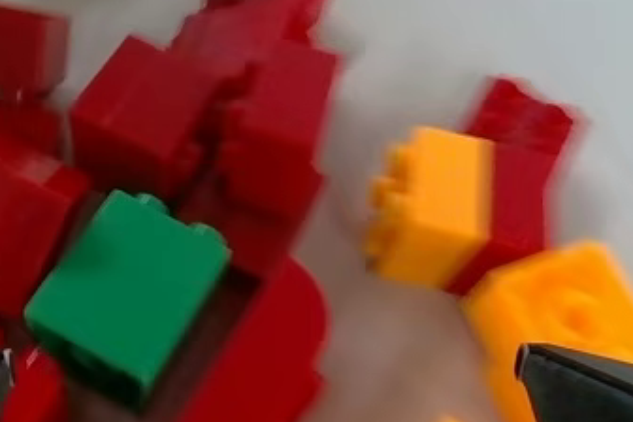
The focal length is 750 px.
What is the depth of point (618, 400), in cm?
7.9
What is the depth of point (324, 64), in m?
0.175
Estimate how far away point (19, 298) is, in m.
0.153
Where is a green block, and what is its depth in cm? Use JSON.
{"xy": [121, 300], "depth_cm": 15.0}
